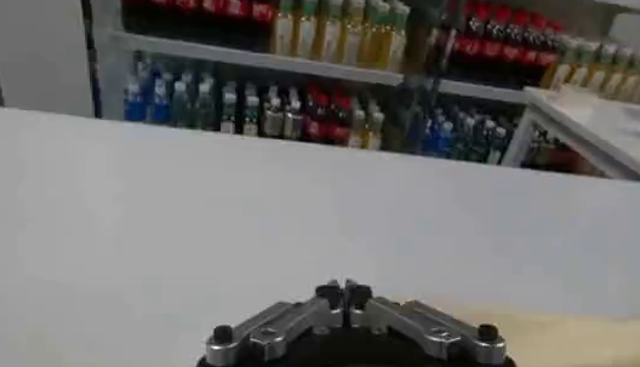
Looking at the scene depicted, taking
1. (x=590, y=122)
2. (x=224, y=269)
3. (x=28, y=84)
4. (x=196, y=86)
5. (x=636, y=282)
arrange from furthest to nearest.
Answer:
(x=28, y=84) > (x=196, y=86) > (x=590, y=122) > (x=636, y=282) > (x=224, y=269)

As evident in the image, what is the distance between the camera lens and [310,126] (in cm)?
136.2

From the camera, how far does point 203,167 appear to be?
1.550 feet

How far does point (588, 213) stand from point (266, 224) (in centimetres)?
45.9

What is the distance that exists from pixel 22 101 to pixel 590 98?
2.24 metres

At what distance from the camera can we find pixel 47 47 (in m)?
1.73

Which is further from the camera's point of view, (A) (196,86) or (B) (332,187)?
(A) (196,86)

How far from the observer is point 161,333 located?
0.899 feet

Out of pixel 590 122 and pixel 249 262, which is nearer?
pixel 249 262

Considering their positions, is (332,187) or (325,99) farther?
(325,99)

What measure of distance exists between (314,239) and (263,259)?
0.197ft

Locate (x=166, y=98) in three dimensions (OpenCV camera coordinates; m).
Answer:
(-0.479, -0.265, 1.253)

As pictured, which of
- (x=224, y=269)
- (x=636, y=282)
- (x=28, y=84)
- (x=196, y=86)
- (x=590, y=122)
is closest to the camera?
(x=224, y=269)

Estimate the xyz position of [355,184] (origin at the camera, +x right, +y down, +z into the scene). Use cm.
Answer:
(4.5, 0.2, 50.5)

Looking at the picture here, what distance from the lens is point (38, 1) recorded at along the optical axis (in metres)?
1.65

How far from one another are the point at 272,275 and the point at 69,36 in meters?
1.88

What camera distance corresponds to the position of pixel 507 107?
1591 mm

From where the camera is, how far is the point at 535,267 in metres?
0.43

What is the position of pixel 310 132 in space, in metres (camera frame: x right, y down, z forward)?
(-0.031, -0.172, 1.369)

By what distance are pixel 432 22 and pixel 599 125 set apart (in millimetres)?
527

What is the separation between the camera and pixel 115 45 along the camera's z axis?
1.16 metres

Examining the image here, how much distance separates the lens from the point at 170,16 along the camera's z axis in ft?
3.89

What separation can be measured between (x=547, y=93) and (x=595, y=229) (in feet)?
2.64
